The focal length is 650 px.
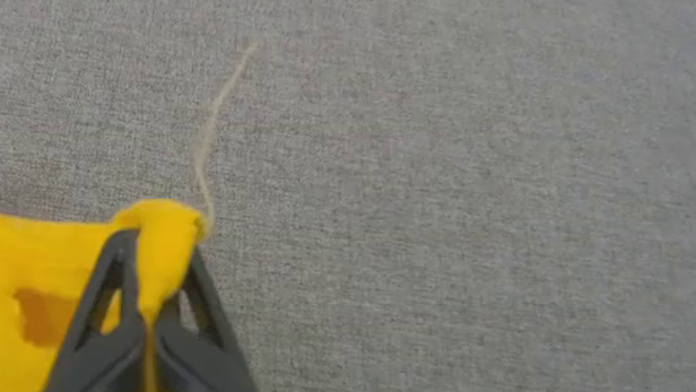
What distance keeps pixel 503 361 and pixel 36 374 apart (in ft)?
0.43

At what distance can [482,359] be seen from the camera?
0.21 meters

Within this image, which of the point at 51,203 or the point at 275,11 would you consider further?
the point at 275,11

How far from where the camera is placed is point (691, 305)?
24.7cm

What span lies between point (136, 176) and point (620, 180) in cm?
17.3

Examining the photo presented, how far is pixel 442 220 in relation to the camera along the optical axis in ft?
0.74

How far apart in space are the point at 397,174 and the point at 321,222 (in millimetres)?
35

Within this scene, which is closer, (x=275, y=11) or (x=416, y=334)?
(x=416, y=334)

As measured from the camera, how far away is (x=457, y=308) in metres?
0.21

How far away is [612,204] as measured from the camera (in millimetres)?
258

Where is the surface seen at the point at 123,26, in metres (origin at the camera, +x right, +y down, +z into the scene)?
(-0.079, -0.061, 0.222)

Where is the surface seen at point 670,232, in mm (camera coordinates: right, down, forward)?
(106, 12, 262)

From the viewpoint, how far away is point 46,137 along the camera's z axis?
0.19 meters

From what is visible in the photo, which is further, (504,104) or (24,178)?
(504,104)

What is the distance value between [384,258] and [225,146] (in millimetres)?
60

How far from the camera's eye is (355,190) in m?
0.22

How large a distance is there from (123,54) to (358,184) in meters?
0.09

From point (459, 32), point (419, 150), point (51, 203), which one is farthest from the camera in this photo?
point (459, 32)

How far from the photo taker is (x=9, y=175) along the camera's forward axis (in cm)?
17.7

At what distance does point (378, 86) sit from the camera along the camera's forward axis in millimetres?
249

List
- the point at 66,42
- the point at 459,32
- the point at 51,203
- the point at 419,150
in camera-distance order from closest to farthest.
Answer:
the point at 51,203 → the point at 66,42 → the point at 419,150 → the point at 459,32

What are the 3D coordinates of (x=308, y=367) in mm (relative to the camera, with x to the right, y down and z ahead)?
(-11, 47, 184)

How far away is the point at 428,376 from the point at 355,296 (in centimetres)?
2.8
